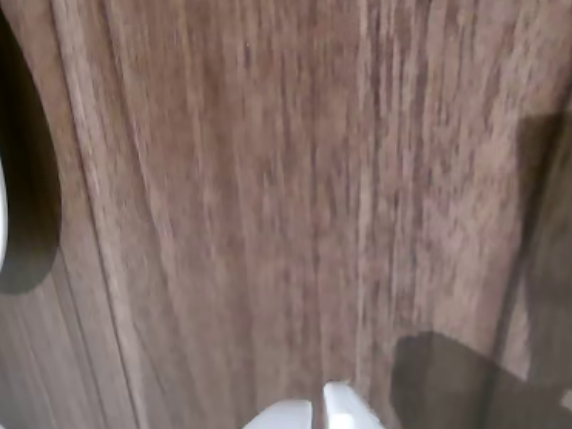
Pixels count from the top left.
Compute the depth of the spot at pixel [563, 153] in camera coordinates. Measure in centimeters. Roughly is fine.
Its depth is about 10 centimeters.
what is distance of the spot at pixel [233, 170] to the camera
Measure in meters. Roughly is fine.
Roughly 0.14 meters.
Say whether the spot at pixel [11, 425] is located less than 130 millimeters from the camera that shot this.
No
